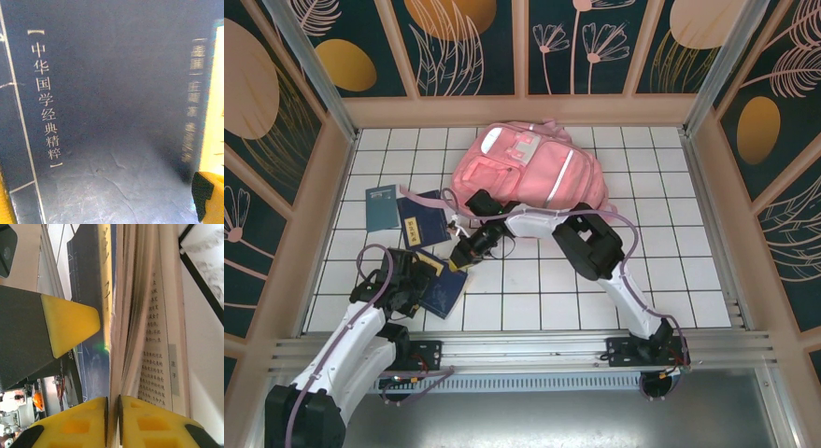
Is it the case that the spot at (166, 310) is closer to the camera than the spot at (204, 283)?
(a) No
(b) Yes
a
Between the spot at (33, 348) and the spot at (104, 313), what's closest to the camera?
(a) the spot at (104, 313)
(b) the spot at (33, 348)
b
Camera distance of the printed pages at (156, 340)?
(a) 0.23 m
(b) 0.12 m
b
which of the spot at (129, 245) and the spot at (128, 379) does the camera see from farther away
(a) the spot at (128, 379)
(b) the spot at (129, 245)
a
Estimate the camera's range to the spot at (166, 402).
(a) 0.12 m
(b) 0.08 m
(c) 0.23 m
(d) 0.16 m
a
